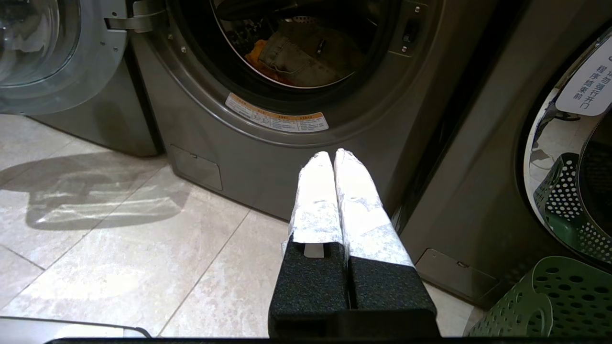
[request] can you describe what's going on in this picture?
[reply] a gripper with white-wrapped fingers points at an open front-loading washer with clothes inside, with a green basket off to the right on a tiled floor.
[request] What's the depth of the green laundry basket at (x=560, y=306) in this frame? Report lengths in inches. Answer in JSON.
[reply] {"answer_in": 23.6}
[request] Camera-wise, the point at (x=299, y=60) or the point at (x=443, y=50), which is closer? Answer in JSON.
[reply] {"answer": "point at (x=443, y=50)"}
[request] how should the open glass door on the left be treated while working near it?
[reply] keep the arm clear of it and only swing it gently on its hinge.
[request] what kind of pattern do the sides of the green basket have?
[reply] rows of round holes
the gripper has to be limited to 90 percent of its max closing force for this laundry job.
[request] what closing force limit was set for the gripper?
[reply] 90 percent of max
